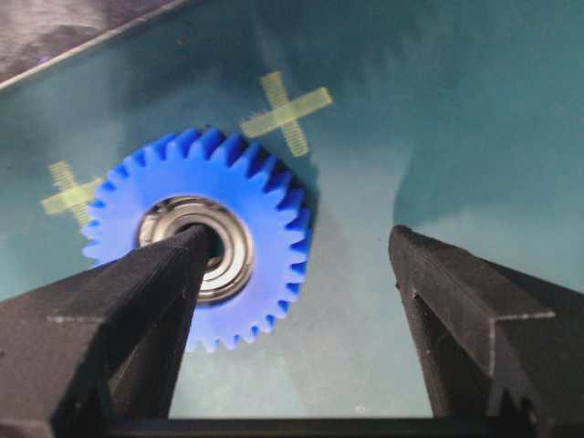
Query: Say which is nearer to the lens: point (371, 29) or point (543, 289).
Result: Point (543, 289)
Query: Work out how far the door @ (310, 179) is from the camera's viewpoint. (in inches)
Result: I don't see a door.
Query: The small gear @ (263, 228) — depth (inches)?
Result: 6.1 inches
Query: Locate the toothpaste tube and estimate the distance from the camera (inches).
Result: I don't see any toothpaste tube in this image.
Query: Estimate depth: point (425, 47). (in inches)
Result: 6.0 inches
